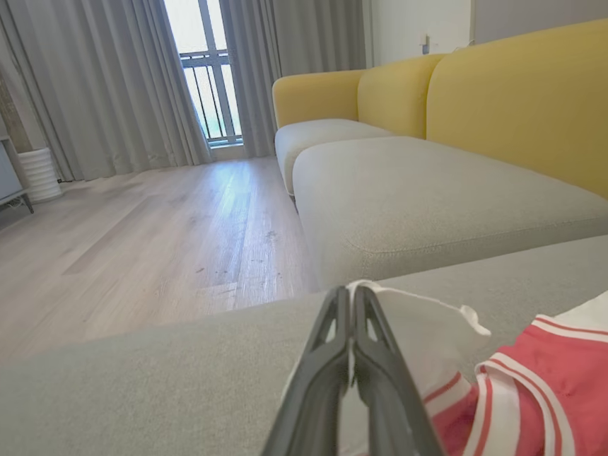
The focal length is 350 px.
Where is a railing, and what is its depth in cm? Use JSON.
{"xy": [211, 91], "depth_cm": 324.1}
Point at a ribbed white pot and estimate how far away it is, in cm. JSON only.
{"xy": [39, 173], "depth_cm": 241.5}
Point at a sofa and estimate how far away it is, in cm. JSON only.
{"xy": [449, 205], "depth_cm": 62.6}
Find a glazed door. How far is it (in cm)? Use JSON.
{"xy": [208, 42], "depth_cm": 306.0}
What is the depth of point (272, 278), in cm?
118.6
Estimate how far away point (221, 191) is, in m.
2.308
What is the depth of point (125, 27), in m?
2.790
